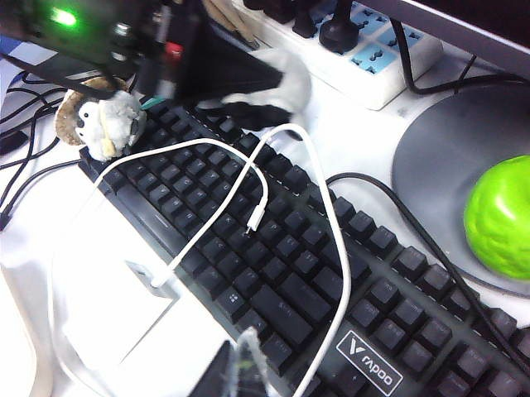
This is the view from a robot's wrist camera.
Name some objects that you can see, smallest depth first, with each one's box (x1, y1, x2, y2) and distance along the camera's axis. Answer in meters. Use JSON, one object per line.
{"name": "green ball", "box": [464, 155, 530, 280], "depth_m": 0.225}
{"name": "black keyboard", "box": [100, 105, 530, 397], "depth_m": 0.237}
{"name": "plush toy", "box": [55, 78, 147, 161], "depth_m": 0.317}
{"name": "round gray monitor base", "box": [393, 86, 530, 297], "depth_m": 0.322}
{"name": "white power strip", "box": [233, 0, 443, 110], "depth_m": 0.360}
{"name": "black power plug", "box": [319, 0, 359, 54], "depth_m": 0.364}
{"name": "black cable", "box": [0, 159, 82, 232], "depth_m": 0.378}
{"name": "black power plug", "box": [292, 0, 317, 38], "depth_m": 0.398}
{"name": "black cable", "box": [0, 88, 66, 124], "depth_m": 0.456}

